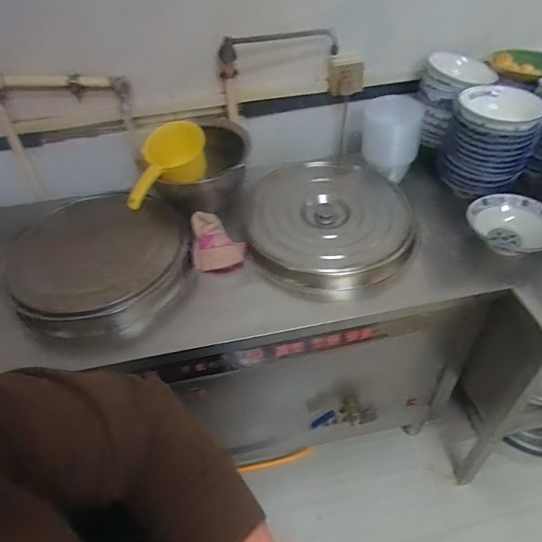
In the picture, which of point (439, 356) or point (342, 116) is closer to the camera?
point (439, 356)

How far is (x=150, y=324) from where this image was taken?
0.961 metres

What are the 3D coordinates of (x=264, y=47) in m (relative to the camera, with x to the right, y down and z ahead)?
(-0.015, -0.541, 1.100)

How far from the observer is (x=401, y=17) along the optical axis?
116.3cm

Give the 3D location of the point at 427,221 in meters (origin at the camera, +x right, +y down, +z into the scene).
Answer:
(0.413, -0.130, 1.202)

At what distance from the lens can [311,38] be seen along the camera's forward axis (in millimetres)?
1113

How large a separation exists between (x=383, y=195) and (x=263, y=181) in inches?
13.06

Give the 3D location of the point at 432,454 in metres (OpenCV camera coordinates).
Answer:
(0.532, 0.607, 1.499)

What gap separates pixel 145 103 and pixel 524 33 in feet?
3.878

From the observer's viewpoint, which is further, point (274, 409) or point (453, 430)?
point (453, 430)

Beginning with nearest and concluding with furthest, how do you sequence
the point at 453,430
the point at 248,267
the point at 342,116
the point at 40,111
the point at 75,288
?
the point at 75,288 < the point at 248,267 < the point at 40,111 < the point at 342,116 < the point at 453,430

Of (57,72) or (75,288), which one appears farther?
(57,72)

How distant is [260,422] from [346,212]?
60.7 centimetres

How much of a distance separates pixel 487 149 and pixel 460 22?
18.72 inches

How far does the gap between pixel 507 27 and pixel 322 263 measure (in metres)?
1.000

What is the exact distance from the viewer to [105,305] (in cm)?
90.6

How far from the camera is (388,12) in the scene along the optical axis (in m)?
1.129

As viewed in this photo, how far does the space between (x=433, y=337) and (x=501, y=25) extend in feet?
3.260

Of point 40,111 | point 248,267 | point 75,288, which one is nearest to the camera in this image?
point 75,288

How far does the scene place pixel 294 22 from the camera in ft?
3.408

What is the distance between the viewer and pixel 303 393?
1178 millimetres

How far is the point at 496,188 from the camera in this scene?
46.26 inches

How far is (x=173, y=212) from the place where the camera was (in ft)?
3.873
